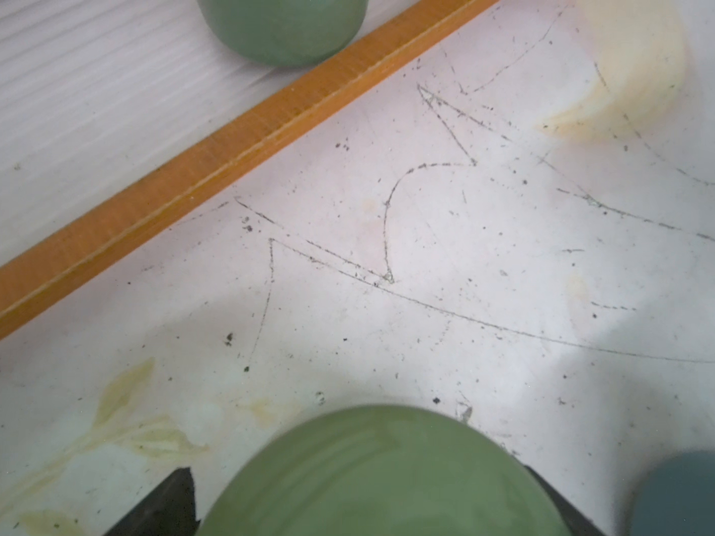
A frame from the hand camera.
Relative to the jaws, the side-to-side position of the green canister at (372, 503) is 0.3 cm right.
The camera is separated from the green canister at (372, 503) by 5.3 cm.
